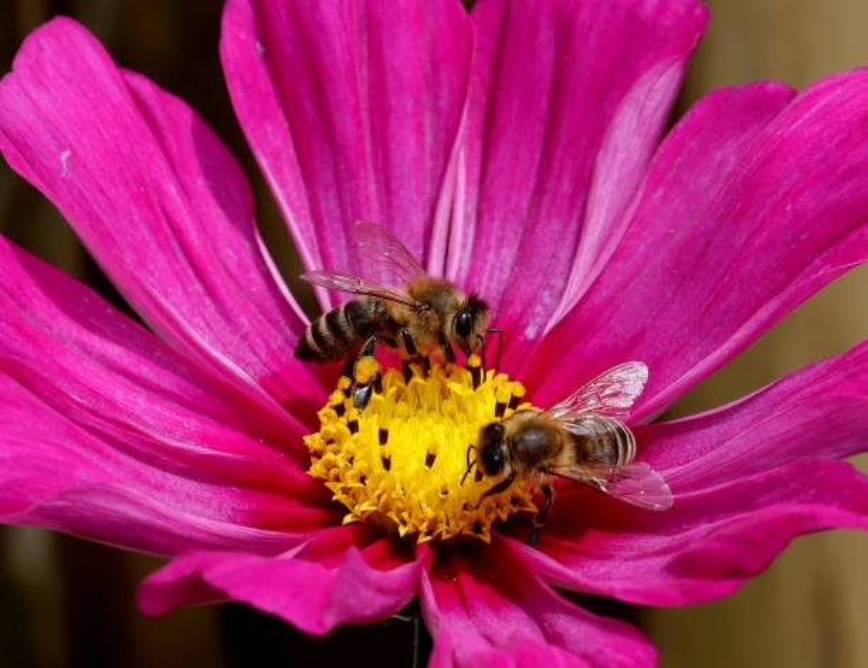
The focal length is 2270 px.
Tell me the distance from the viewpoint to the bee at pixel x=575, y=446.
17.4 centimeters
For this photo, is the flower disc florets or the pink petal at pixel x=295, y=580 closer to the camera?
The pink petal
Could you tell me how far apart the pink petal at pixel x=295, y=580 and the bee at pixel x=575, y=446 really are?
3.5 centimeters
Which object lies further away from the lens, pixel x=359, y=356 or pixel x=863, y=492?
Pixel x=359, y=356
